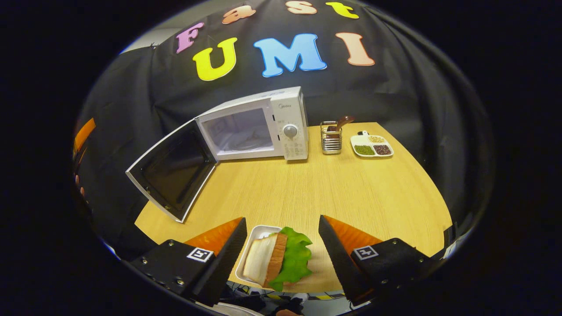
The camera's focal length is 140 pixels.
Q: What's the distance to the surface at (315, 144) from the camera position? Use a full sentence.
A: In this image, the depth of the surface at (315, 144) is roughly 562 millimeters.
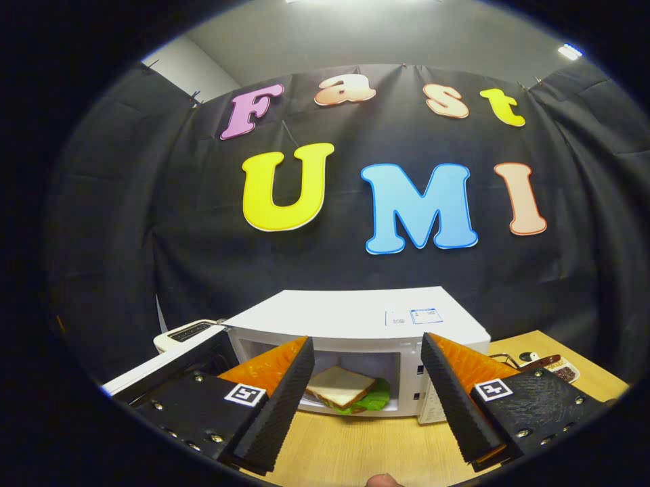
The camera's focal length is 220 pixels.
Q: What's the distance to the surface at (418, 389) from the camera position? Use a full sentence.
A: In this image, the depth of the surface at (418, 389) is roughly 239 millimeters.
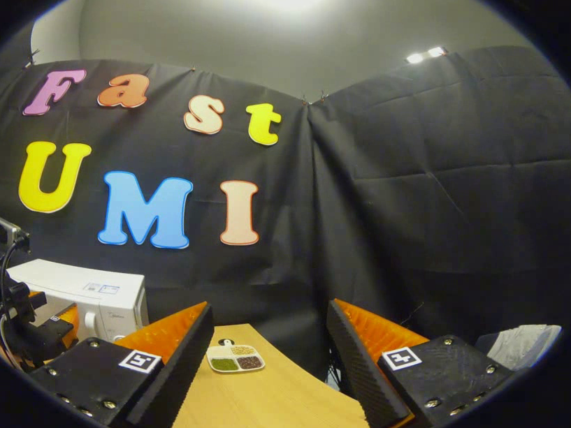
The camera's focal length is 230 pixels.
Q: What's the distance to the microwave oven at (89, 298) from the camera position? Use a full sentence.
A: In this image, the depth of the microwave oven at (89, 298) is roughly 312 millimeters.
